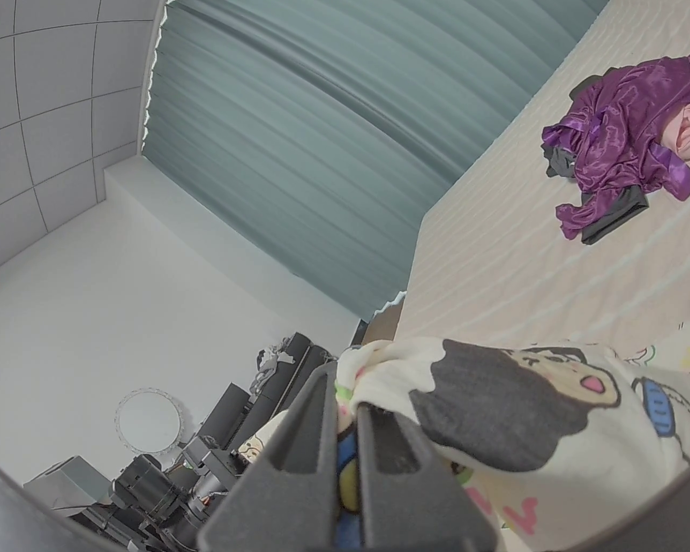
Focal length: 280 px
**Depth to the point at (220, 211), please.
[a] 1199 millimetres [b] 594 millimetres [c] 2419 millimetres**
[c]

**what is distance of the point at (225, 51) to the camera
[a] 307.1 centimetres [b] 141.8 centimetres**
[b]

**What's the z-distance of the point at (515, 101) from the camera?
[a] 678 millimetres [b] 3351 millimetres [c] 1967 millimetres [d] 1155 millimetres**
[d]

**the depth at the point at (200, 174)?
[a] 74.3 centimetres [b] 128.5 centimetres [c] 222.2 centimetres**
[c]

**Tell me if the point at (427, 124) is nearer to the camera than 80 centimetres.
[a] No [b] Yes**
[a]

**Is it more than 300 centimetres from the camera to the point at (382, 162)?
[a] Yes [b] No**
[b]

